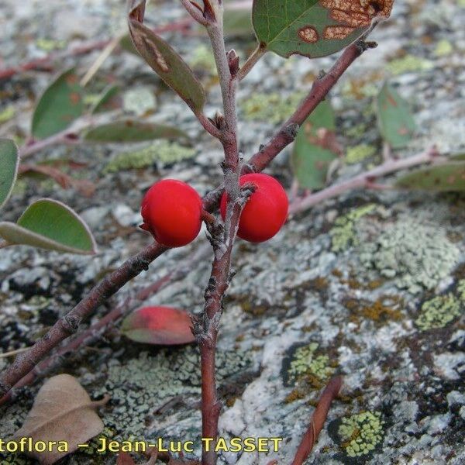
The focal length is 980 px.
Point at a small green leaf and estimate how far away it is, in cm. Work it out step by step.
Location: (132, 132)
Edges: (84, 134), (184, 132)
Size in the image = √((184 - 84)² + (134 - 132)²) = 100 px
Real size ≈ 1.5 cm
Distance from the camera = focal length × real size / size in the image = 980 × 1.5 / 100 = 14.7 cm
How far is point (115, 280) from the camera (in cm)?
11.0
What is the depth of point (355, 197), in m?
0.145
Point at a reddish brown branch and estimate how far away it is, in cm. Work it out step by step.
Location: (305, 107)
Edges: (254, 170), (363, 40)
Size in the image = √((363 - 254)² + (170 - 40)²) = 170 px
Real size ≈ 1.9 cm
Distance from the camera = focal length × real size / size in the image = 980 × 1.9 / 170 = 11.0 cm
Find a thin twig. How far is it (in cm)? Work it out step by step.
Location: (363, 179)
Edges: (289, 208), (436, 151)
Size in the image = √((436 - 289)² + (208 - 151)²) = 158 px
Real size ≈ 2.3 cm
Distance from the camera = focal length × real size / size in the image = 980 × 2.3 / 158 = 14.3 cm
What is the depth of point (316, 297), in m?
0.128
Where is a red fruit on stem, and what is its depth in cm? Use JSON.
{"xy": [260, 208], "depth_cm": 10.4}
